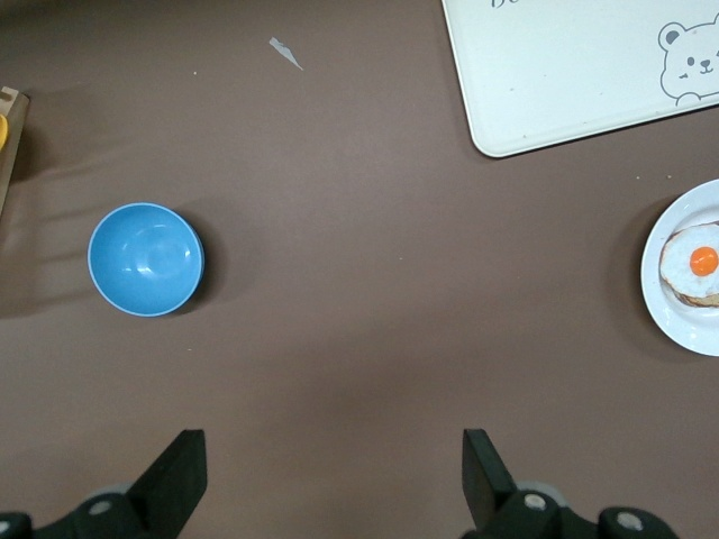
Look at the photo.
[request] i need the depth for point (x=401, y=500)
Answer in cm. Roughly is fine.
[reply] About 59 centimetres
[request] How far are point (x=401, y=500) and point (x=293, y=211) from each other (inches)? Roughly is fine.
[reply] About 16 inches
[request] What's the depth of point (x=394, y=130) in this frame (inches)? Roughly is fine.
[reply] About 21 inches
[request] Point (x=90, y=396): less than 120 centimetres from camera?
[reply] Yes
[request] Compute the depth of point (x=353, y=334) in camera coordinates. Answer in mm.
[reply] About 569 millimetres
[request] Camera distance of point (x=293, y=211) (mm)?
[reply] About 555 millimetres
